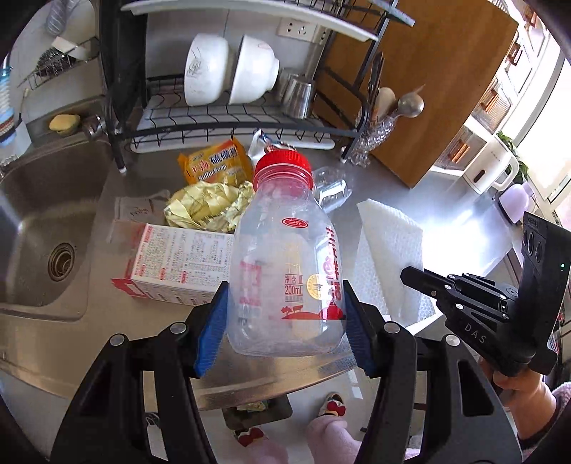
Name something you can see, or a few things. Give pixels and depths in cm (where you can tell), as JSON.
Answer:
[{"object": "white printed carton", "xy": [178, 264], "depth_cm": 17.0}, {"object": "orange soap packet", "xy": [214, 164], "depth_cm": 27.5}, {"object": "crumpled yellow wrapper", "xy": [203, 207], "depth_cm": 22.6}, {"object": "black wire dish rack", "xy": [228, 125]}, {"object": "red cap", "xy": [284, 159], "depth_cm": 12.6}]

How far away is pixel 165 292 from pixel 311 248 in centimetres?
15.0

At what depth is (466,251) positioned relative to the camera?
391 mm

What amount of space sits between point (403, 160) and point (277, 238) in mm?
448

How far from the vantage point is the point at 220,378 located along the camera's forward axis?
0.564 ft

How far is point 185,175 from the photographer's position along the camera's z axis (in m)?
0.269

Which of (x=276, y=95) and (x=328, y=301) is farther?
(x=276, y=95)

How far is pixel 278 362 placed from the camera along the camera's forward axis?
19.5 cm

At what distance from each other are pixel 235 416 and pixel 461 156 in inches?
41.61

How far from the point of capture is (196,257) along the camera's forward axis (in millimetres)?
177

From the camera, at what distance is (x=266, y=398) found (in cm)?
17.1

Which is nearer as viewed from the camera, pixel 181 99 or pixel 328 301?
pixel 328 301

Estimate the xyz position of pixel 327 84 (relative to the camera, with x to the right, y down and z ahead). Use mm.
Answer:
(97, -342, 430)

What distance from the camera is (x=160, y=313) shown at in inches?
7.50

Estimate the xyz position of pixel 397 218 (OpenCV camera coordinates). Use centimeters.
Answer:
(10.5, -1.0, 18.7)

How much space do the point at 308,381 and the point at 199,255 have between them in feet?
0.552

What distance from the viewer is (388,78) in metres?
0.334

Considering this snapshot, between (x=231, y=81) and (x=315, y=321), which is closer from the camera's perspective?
(x=315, y=321)
